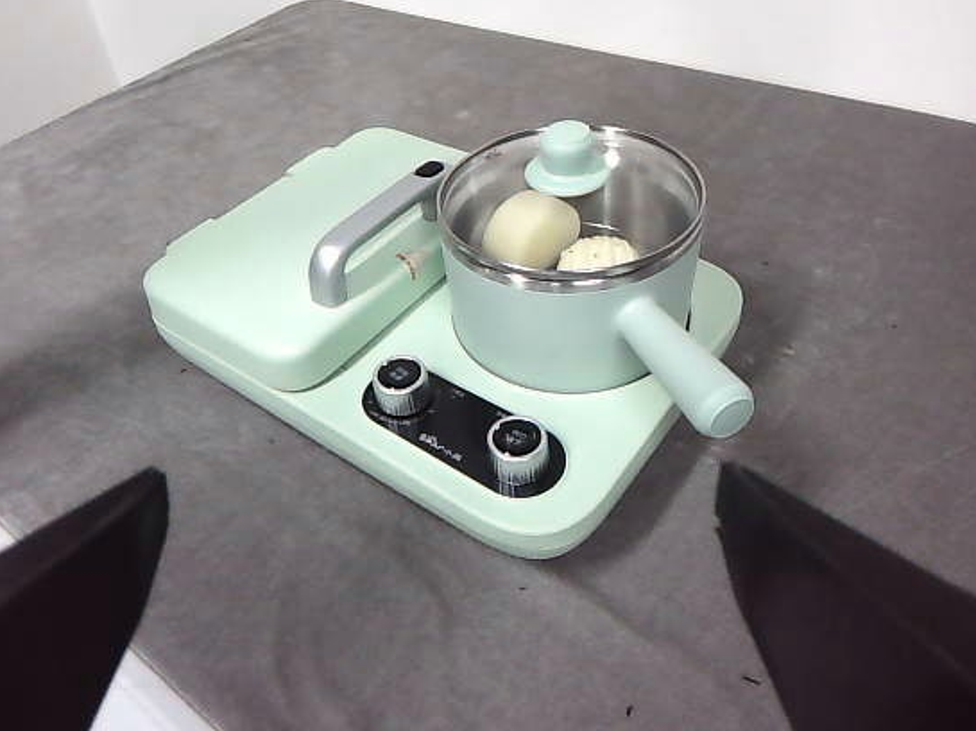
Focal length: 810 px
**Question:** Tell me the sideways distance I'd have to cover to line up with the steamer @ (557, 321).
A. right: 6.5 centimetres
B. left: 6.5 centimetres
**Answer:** A

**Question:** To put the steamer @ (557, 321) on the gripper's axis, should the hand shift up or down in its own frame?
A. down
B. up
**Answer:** A

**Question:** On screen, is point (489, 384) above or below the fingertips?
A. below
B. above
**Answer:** B

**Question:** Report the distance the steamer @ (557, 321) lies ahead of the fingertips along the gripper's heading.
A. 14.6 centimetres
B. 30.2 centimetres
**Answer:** B

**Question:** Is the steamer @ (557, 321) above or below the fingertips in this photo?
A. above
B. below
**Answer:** A

